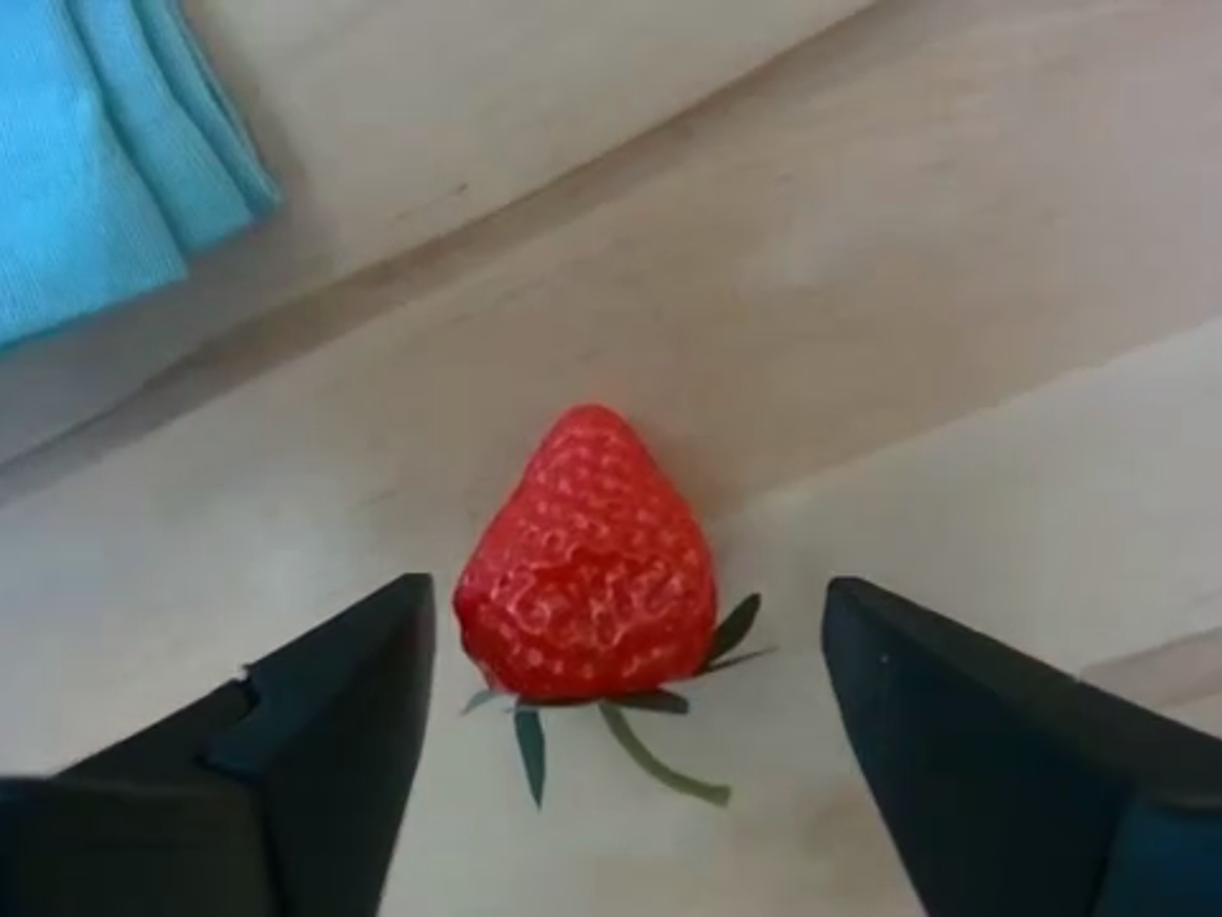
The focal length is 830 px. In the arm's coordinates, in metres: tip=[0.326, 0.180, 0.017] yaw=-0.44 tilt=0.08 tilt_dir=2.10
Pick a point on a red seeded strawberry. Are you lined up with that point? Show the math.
Red seeded strawberry: pixel (589, 561)
Going straight down, the gripper lands at: (633, 612)
Gap right in the image ≈ -0.005 m
Gap up in the image ≈ 0.013 m
Image right, in the arm's axes = (cos(yaw), sin(yaw)) = (cos(-0.44), sin(-0.44)) = (0.905, -0.426)
Image up, in the arm's axes = (-sin(yaw), cos(yaw)) = (0.426, 0.905)
Move = gap right × image right + gap up × image up = -0.005 × (0.905, -0.426) + 0.013 × (0.426, 0.905) = (0.001, 0.014) m
New position = tip + move = (0.326, 0.180) + (0.001, 0.014) = (0.327, 0.194) m
Distance to move = √(0.001² + 0.014²) = 0.014 m
Lined up (within 0.02 m)? 0.014 < 0.02, so yes
